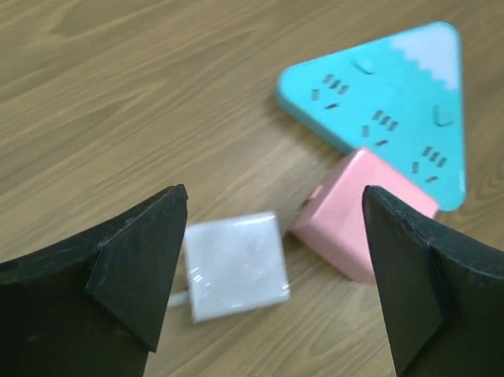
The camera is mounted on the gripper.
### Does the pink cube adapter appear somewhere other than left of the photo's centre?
yes

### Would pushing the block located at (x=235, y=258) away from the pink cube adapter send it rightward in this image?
no

